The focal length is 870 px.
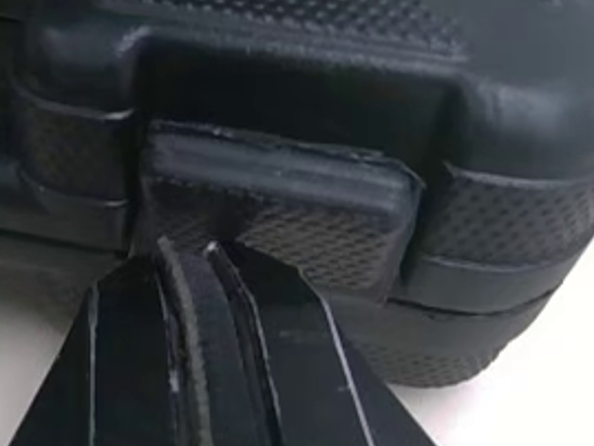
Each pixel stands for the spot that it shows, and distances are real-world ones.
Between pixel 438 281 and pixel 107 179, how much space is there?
1.56 inches

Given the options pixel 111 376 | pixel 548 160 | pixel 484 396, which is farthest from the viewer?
pixel 484 396

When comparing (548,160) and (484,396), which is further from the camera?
(484,396)

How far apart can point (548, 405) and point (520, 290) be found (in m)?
0.031

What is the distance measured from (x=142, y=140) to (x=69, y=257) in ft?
0.075

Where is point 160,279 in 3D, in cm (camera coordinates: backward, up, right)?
(-8.2, -0.5, -1.3)

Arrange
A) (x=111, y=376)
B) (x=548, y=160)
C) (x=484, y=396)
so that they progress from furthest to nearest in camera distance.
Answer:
(x=484, y=396) → (x=548, y=160) → (x=111, y=376)

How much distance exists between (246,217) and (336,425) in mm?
35

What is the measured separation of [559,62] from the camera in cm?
9.2

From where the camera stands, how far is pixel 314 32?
0.089 metres

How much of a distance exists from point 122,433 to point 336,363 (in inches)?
0.71

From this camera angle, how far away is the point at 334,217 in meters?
0.095

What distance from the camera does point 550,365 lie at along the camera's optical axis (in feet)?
0.440

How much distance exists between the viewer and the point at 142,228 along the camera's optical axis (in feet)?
0.330

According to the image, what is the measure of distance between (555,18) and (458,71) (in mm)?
14

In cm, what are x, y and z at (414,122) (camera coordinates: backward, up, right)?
(-9.2, 1.0, 1.2)

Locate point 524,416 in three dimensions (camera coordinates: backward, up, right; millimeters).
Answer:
(-129, -27, 31)

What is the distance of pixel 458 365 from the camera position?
0.123 m

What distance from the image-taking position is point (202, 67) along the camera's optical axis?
0.088 m

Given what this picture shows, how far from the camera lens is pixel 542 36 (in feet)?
0.308

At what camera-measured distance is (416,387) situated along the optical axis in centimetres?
12.8

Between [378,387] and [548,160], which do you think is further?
[548,160]
